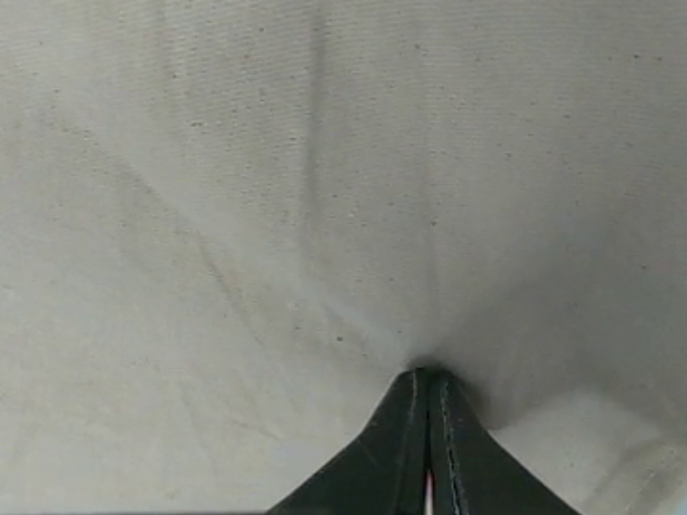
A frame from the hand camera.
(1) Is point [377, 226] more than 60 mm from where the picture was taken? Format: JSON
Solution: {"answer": true}
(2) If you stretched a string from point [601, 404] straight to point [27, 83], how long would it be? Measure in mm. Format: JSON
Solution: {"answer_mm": 115}
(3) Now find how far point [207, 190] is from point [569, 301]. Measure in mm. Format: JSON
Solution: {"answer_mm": 65}
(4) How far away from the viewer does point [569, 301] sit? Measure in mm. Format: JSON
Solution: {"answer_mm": 127}
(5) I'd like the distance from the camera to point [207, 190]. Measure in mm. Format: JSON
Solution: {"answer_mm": 132}
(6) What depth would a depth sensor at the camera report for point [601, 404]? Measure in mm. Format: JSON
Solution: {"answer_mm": 139}
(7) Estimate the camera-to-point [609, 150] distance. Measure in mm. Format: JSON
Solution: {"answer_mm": 110}
